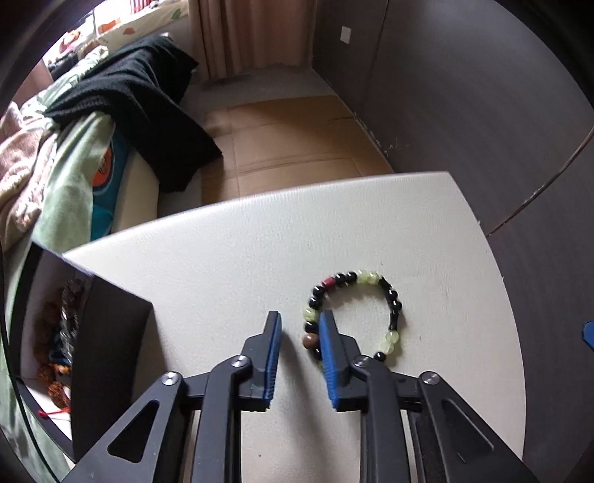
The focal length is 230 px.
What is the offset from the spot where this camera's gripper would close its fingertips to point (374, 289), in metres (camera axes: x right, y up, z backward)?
(0.048, 0.015, -0.007)

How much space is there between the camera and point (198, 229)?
0.489 ft

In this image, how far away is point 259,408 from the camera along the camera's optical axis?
6.6 centimetres

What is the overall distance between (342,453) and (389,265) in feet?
0.412

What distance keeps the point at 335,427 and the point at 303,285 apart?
90 millimetres

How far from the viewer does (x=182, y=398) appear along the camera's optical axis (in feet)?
0.198

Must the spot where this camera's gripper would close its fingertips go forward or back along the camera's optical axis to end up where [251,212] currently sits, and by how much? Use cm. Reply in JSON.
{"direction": "forward", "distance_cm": 2.5}

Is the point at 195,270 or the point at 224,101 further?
the point at 224,101

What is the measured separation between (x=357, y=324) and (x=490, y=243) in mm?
539

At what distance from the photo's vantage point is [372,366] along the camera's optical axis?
0.248ft

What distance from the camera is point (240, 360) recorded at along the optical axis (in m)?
0.078

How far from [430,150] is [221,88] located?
1139mm

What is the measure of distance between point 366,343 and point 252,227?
104 millimetres

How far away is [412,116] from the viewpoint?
0.561 meters

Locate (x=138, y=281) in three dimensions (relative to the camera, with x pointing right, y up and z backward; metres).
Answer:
(-0.114, -0.016, -0.133)

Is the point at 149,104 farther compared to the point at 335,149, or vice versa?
the point at 335,149

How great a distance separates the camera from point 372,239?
0.150 meters

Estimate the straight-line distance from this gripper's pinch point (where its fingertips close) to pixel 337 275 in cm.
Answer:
3.4

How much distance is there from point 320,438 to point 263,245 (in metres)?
0.127

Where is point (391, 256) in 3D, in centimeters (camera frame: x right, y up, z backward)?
(6.2, 0.1, -14.6)

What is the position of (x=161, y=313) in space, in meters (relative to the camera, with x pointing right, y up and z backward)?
(-0.089, -0.036, -0.126)

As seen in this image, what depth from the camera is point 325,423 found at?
107 millimetres

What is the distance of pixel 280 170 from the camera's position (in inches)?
29.11

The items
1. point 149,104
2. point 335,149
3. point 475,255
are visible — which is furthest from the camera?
point 335,149

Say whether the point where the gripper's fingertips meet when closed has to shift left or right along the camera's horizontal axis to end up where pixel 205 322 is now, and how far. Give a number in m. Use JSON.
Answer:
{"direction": "left", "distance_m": 0.056}

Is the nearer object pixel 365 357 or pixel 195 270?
pixel 365 357

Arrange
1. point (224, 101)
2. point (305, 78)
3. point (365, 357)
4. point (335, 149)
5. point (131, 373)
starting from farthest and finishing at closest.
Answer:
point (305, 78) > point (224, 101) > point (335, 149) > point (131, 373) > point (365, 357)
